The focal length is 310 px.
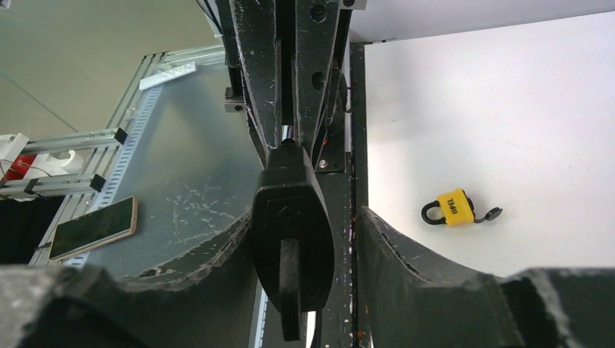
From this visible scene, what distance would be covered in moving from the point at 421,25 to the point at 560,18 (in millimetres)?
289

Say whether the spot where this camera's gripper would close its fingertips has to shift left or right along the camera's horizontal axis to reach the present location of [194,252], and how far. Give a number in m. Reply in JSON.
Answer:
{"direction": "left", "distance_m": 0.033}

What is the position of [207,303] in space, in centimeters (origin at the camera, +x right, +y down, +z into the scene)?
(-2.3, 2.9, 6.9)

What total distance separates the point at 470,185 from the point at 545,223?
104mm

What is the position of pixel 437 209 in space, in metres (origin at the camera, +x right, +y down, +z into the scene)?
(0.184, 0.050, 0.448)

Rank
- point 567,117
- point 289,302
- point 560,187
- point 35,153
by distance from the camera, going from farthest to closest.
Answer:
point 35,153 > point 567,117 > point 560,187 > point 289,302

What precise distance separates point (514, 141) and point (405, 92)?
20.3 centimetres

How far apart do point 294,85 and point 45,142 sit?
0.843m

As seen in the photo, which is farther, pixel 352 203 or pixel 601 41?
pixel 601 41

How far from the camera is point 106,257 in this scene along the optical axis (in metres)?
0.533

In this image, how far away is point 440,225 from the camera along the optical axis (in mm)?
441

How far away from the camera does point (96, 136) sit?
69.4 centimetres

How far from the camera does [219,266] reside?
80mm

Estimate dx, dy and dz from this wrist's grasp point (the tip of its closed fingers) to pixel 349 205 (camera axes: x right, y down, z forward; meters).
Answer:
(0.062, 0.030, 0.338)

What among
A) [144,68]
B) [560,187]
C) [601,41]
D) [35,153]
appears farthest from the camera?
[144,68]

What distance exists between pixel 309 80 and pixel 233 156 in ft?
1.505

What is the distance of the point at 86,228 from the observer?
0.562m

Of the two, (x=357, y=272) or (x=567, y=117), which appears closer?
(x=357, y=272)

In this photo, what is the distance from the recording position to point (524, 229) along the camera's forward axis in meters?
0.414

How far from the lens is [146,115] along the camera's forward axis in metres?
0.724

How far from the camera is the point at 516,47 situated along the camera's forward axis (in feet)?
1.937

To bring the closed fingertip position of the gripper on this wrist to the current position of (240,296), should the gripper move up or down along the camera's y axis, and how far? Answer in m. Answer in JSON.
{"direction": "down", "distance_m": 0.020}

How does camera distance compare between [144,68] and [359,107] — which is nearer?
[359,107]

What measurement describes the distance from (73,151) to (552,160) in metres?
0.905

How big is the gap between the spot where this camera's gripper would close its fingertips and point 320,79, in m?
0.070

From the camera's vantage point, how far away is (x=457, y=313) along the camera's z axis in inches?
1.95

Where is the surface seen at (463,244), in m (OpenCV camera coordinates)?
(0.208, 0.095, 0.420)
